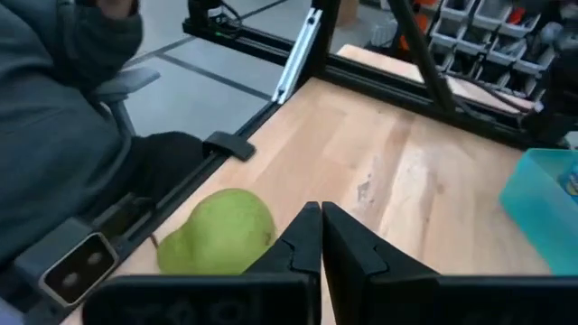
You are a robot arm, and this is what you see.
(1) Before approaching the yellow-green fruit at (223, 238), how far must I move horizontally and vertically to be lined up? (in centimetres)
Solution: 5.5cm left; 5.8cm down
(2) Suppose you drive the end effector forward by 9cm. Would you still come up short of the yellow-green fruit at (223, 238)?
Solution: Nope
